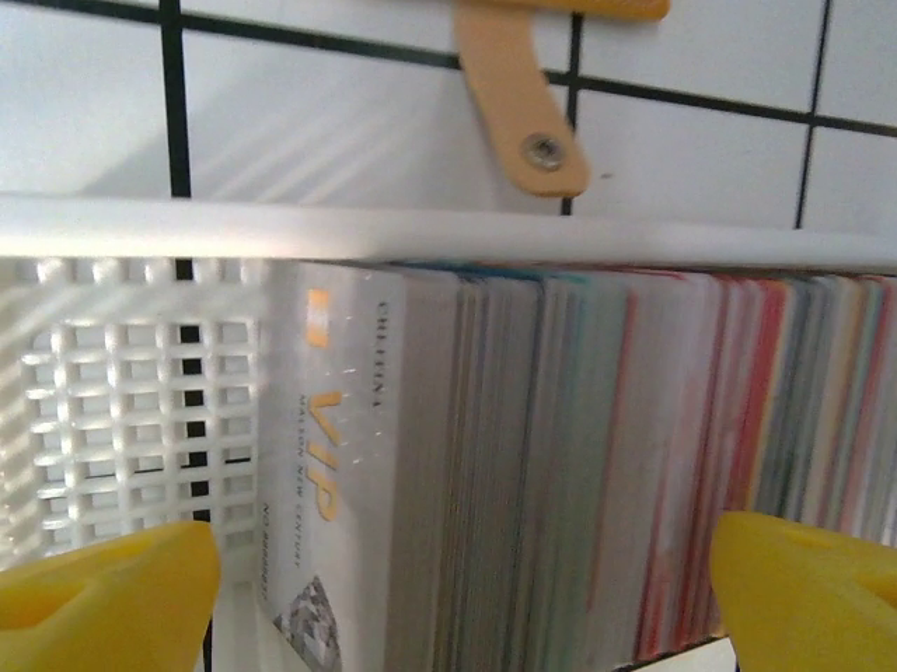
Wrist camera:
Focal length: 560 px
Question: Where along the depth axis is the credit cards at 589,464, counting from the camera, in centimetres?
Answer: Maybe 10.4 centimetres.

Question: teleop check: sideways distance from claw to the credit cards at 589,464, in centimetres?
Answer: Something like 2.4 centimetres right.

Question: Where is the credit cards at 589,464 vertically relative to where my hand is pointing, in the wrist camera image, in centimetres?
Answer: Offset is 0.5 centimetres up.

